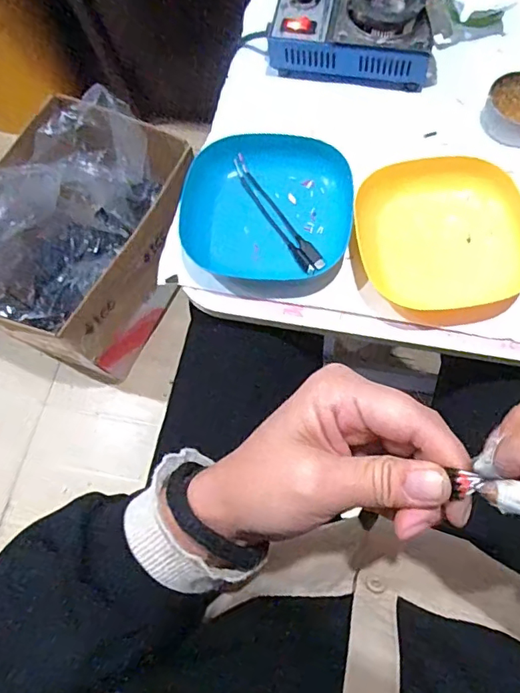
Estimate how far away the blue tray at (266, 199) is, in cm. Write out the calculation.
Opposite edges: (178, 209), (352, 209)
Physical size ≈ 14.9 cm
Size in pixels = 352 - 178 = 174 px
Focal length ≈ 520 px
Distance = focal length × physical size / size in pixels = 520 × 14.9 / 174 = 44.5 cm
